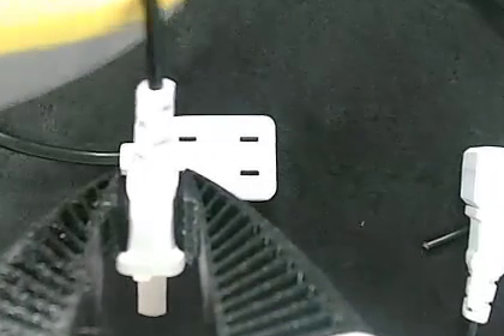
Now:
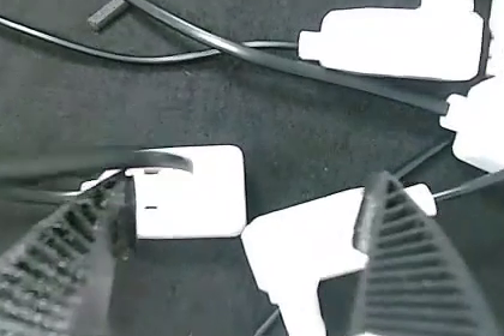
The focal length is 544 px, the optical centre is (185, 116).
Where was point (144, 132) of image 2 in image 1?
[387, 32]
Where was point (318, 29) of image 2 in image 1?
out of view
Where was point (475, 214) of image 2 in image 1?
out of view
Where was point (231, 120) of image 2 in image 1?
[472, 56]
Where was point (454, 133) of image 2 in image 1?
out of view
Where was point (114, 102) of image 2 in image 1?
out of view
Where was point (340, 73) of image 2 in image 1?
out of view
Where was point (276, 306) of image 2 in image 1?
[449, 229]
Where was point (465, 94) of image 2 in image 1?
out of view
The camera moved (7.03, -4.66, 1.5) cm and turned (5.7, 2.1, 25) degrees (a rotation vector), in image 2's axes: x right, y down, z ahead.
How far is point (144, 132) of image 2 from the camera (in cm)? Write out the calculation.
Same point in image 1: (387, 32)
Lens distortion: small
With the camera's turn undone = (387, 32) rotated by (-5.7, -2.1, -25) degrees = (321, 15)
Shift in x = 321 − 144 = 177 px
Pixels from centre = 321 − 185 = 136 px
Depth = (focal length × move right − pixels from centre × move ahead) ÷ shift = (544 × 7.03 − 136 × 1.5) ÷ 177 = (3824.32 − 204) ÷ 177 = 3620.32 ÷ 177 = 20.5 cm
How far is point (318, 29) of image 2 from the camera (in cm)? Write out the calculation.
Same point in image 1: out of view, so can't triangulate
Depth by eye ≈ 20.7 cm
